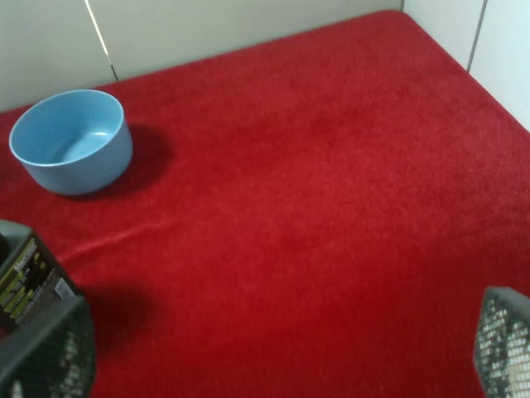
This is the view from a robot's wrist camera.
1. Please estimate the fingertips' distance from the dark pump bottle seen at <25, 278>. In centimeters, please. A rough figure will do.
It measures 30 centimeters.
